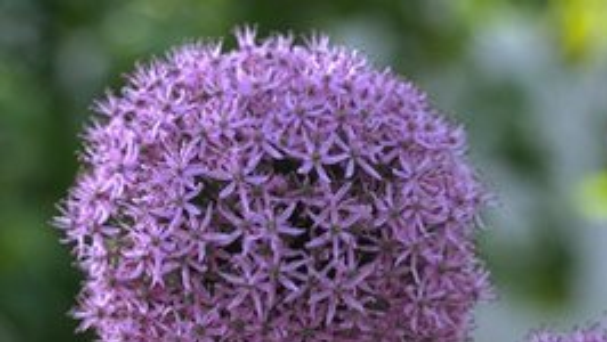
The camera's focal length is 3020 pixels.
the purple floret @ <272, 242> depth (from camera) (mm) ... 750
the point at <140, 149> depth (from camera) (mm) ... 770
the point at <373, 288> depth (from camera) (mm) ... 761
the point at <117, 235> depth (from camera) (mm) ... 776
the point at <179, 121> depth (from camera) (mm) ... 768
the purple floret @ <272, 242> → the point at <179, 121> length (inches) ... 2
